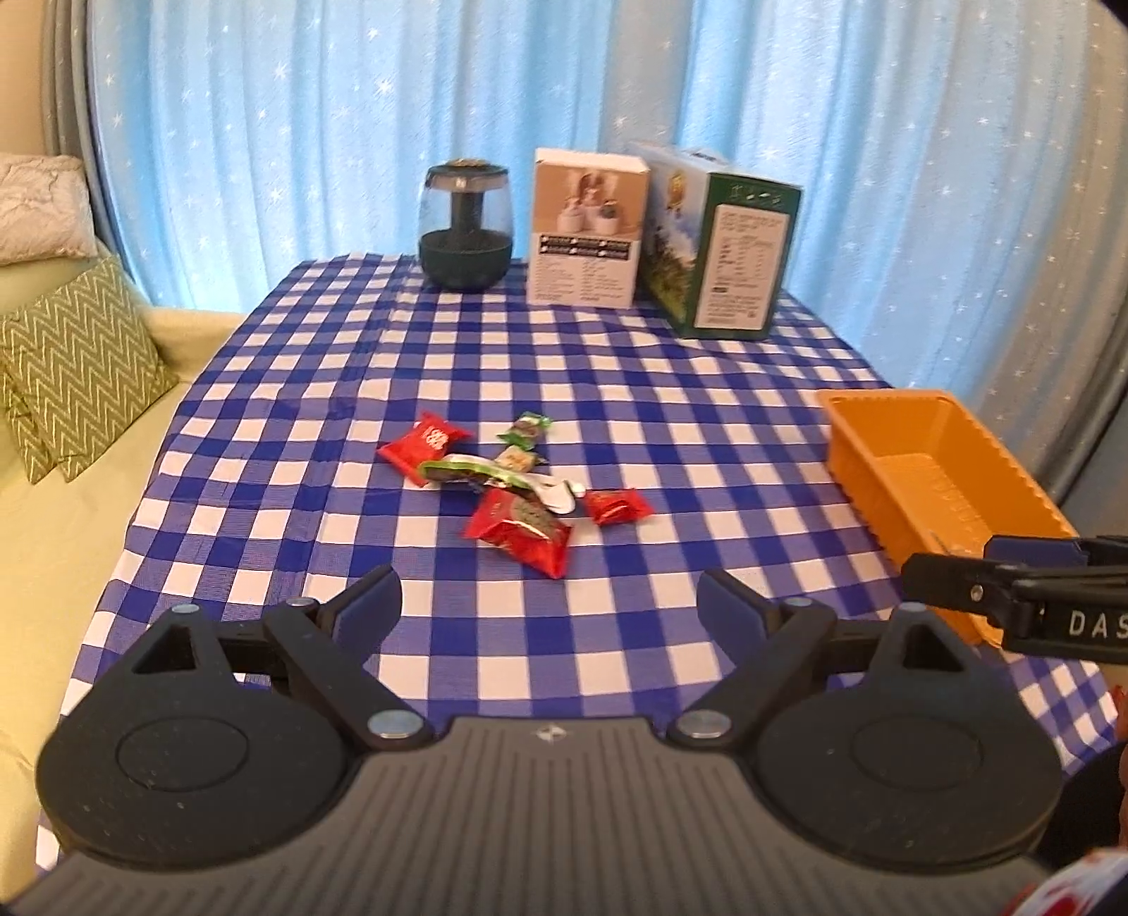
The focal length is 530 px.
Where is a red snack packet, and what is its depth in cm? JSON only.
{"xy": [428, 440], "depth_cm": 39.5}
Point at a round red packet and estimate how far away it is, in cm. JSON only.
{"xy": [608, 506], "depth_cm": 36.3}
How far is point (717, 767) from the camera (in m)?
0.051
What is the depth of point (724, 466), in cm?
43.1
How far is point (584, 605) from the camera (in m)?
0.318
